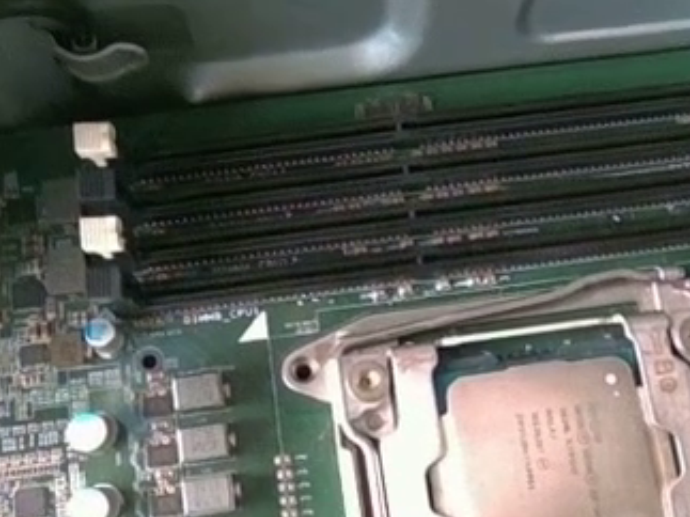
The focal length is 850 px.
Need depth of the spot at pixel 317,178 from the camera. No need to be exact.
Answer: Around 19 centimeters.
Find the distance between the spot at pixel 310,97 and the camera. No need to be exact.
Answer: It's roughly 19 centimeters from the lens.
Kindly provide the distance between the spot at pixel 528,298 and the spot at pixel 310,97. No need to be exact.
Answer: They're about 7 centimeters apart.
Camera distance of the spot at pixel 20,227? No need to be exact.
Answer: The depth is 19 centimeters.
What distance separates the spot at pixel 460,383 from the camera? No need to be exact.
Answer: 17 centimeters.
how far between the spot at pixel 460,383 and the spot at pixel 317,178
No need to be exact.
Answer: My estimate is 5 centimeters.
